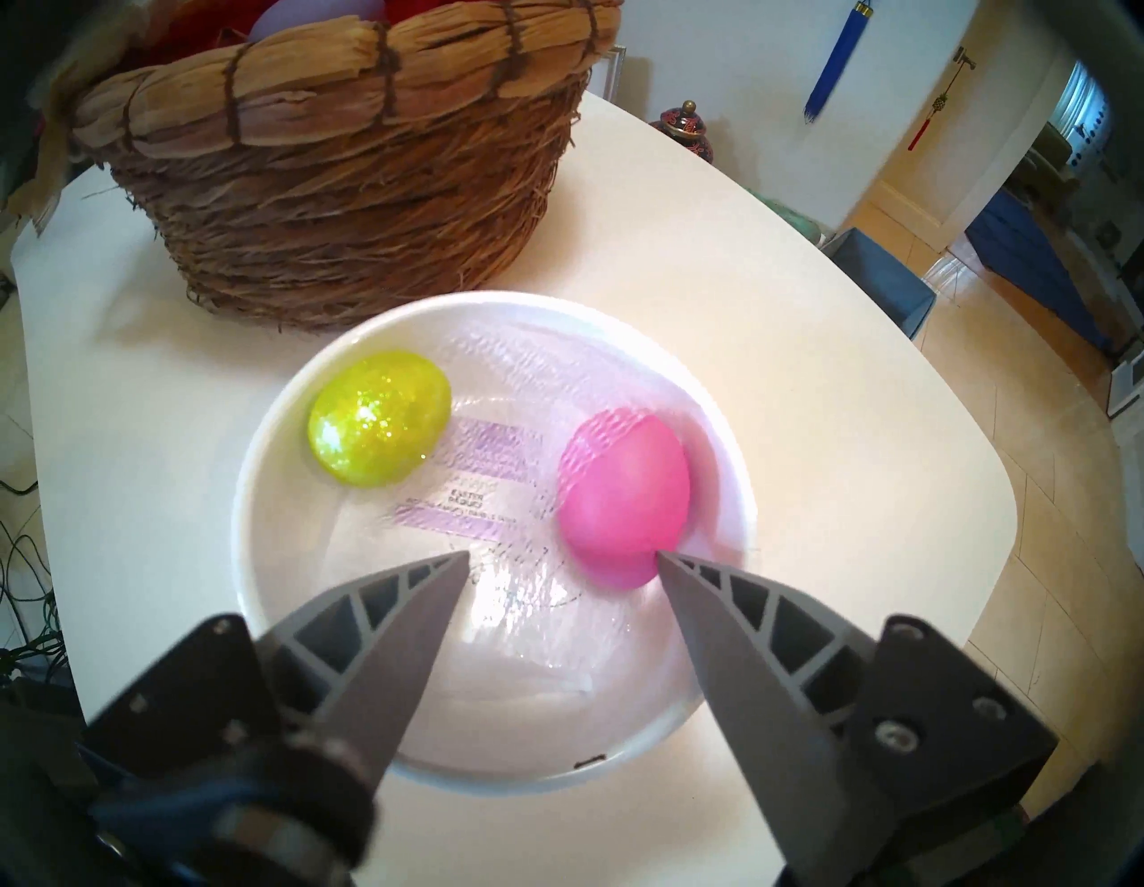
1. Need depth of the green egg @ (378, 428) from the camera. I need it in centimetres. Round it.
12 cm.
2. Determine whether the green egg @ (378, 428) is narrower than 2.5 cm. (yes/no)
No.
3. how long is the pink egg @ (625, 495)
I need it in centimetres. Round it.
6 cm.
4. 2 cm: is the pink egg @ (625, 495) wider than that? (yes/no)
Yes.
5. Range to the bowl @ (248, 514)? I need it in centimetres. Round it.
10 cm.
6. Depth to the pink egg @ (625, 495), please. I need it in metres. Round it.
0.12 m.
